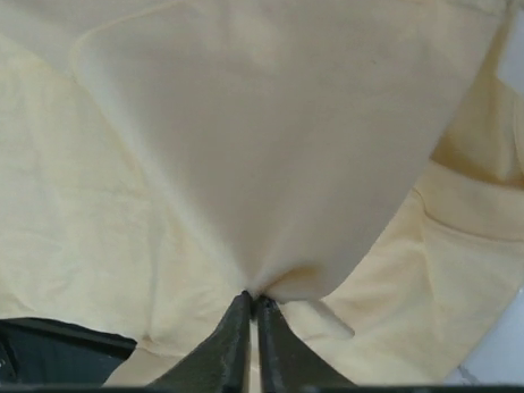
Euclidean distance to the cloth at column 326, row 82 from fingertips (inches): 5
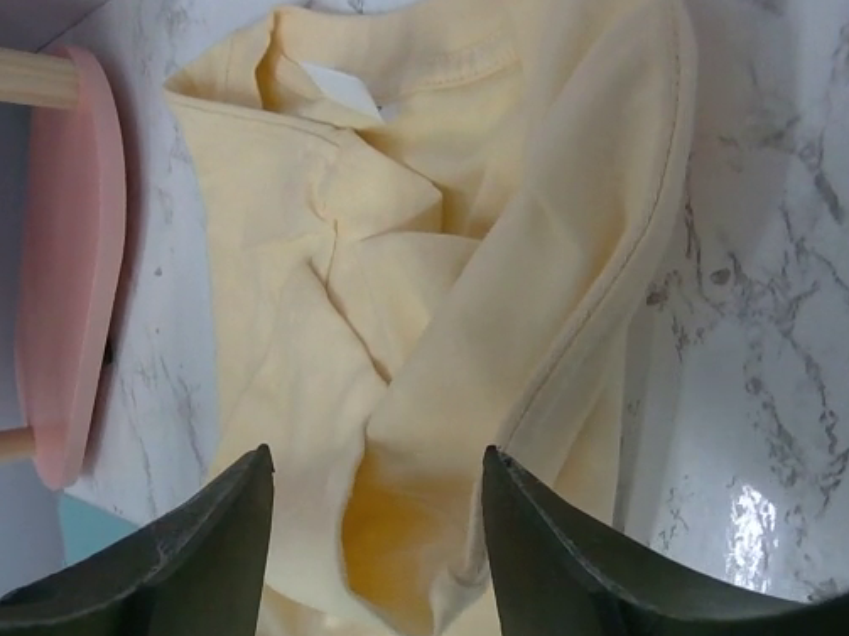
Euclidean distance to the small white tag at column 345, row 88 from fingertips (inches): 5
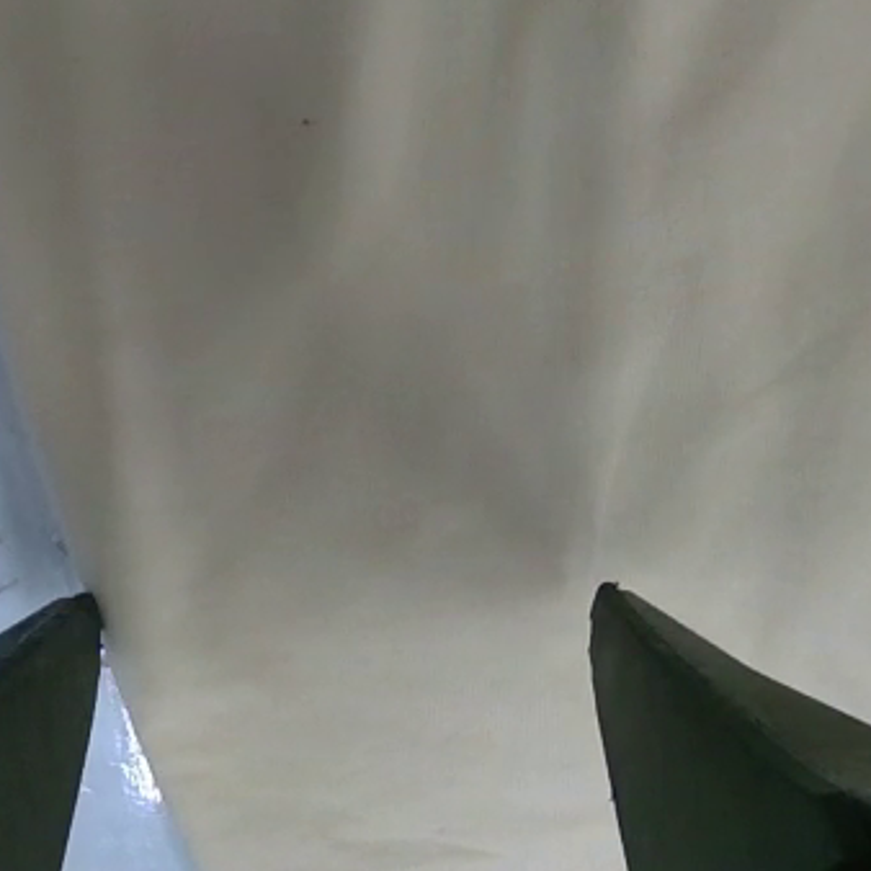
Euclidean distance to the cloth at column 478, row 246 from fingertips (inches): 2
